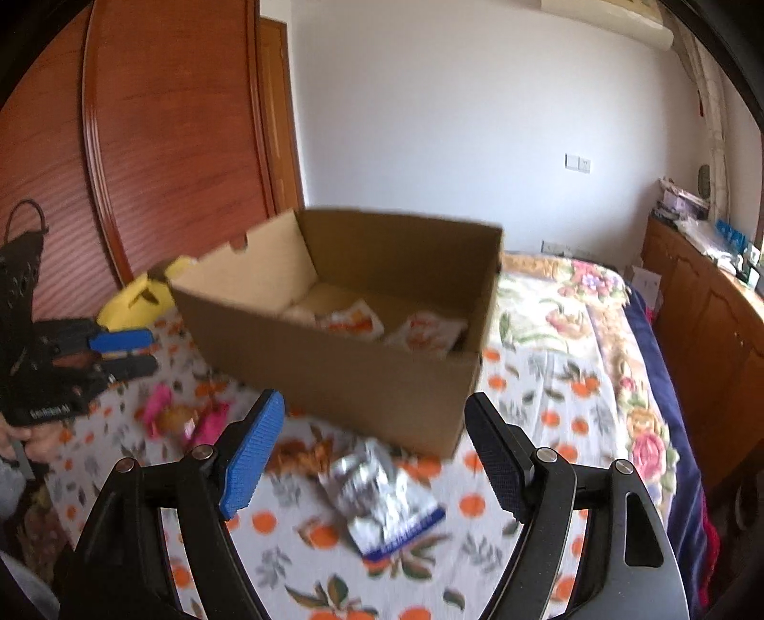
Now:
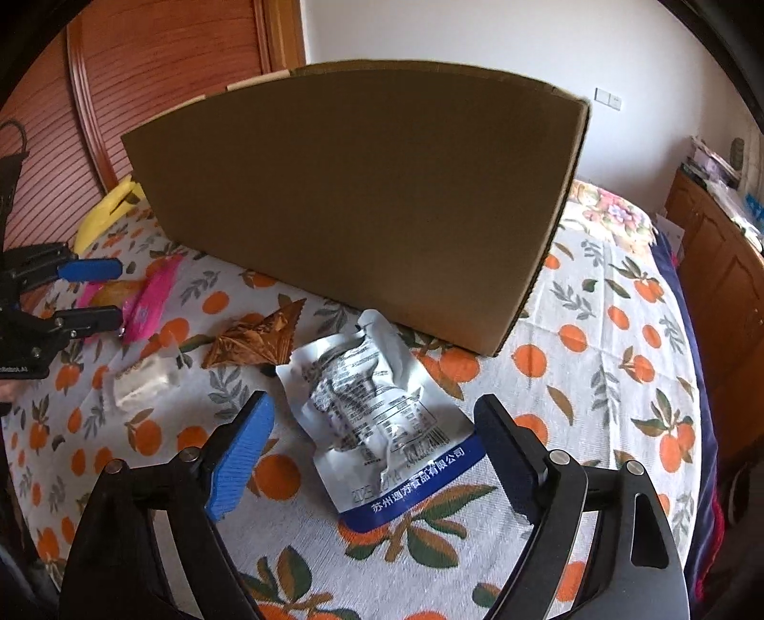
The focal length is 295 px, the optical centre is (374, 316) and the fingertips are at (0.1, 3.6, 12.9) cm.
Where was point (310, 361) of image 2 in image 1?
[340, 473]
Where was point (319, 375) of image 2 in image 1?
[345, 478]
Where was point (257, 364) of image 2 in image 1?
[304, 473]
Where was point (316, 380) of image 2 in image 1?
[344, 481]
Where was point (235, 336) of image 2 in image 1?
[290, 457]
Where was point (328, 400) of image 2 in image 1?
[352, 493]
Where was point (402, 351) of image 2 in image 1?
[393, 464]
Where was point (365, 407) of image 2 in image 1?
[373, 496]
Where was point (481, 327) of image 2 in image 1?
[441, 436]
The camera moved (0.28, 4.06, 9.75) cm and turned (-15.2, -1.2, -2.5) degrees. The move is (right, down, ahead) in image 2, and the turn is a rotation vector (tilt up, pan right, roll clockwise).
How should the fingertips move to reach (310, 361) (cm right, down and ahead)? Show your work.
Same point in image 1: (340, 473)
Lens distortion: too large to triangulate
Estimated depth ~ 12.5 cm
Right of the camera = (x - centre x) * depth / focal length = (310 - 374) * 12.5 / 295 = -2.7 cm
Down from the camera = (y - centre y) * depth / focal length = (361 - 316) * 12.5 / 295 = 1.9 cm
From the fingertips = (right, down, depth) - fingertips = (-2.7, 1.9, 12.5) - (0.1, 3.6, 12.9) = (-2.8, -1.7, -0.4) cm
Between the fingers? maybe
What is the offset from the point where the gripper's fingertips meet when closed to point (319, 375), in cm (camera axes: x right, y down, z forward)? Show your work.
Same point in image 1: (345, 478)
Lens distortion: too large to triangulate
Estimated depth ~ 11.9 cm
Right of the camera = (x - centre x) * depth / focal length = (319 - 374) * 11.9 / 295 = -2.2 cm
Down from the camera = (y - centre y) * depth / focal length = (375 - 316) * 11.9 / 295 = 2.4 cm
From the fingertips = (right, down, depth) - fingertips = (-2.2, 2.4, 11.9) - (0.1, 3.6, 12.9) = (-2.3, -1.2, -1.0) cm
Between the fingers? maybe
